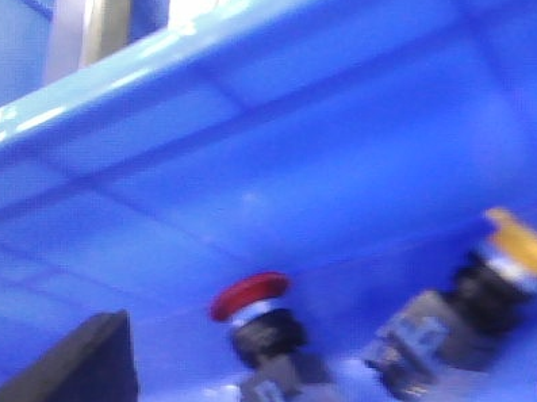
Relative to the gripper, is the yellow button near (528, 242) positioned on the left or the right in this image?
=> Right
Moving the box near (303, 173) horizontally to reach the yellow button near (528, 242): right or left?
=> Right
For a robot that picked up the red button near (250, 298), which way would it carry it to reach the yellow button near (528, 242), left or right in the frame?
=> Right
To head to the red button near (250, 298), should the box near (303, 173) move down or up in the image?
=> Down
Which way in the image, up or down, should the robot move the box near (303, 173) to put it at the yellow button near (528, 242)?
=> Down
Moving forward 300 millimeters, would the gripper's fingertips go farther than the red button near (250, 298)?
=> Yep
